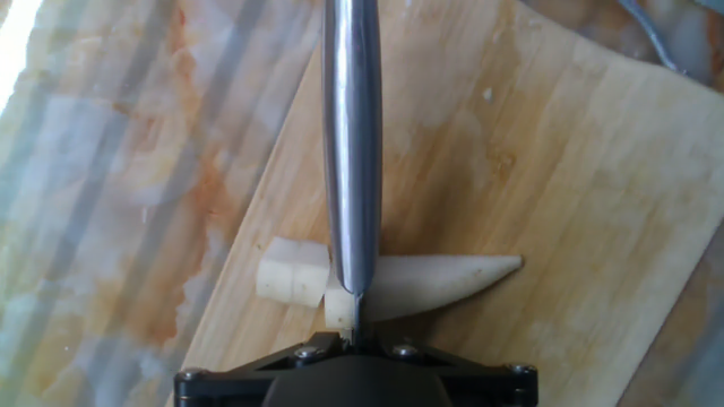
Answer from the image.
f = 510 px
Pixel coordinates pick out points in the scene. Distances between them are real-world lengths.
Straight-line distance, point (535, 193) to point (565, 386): 11.4 centimetres.
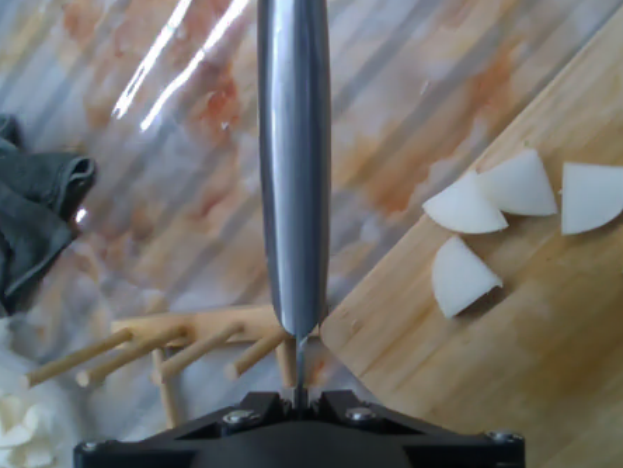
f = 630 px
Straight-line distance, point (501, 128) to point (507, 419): 16.1 centimetres.
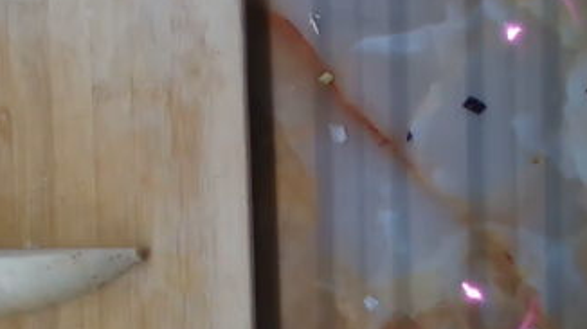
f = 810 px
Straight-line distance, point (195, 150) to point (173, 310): 8.2 centimetres.
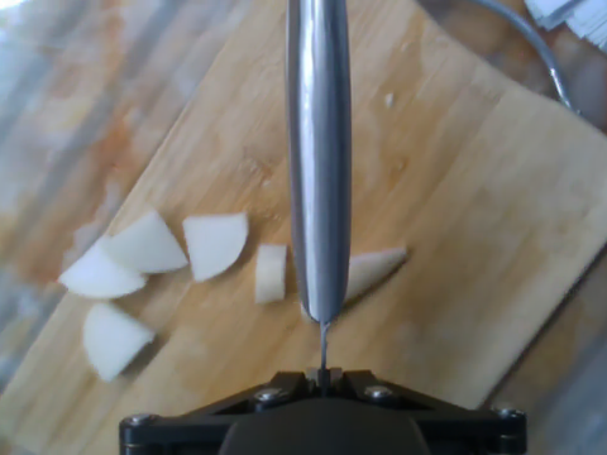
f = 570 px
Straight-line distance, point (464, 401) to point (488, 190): 12.5 centimetres.
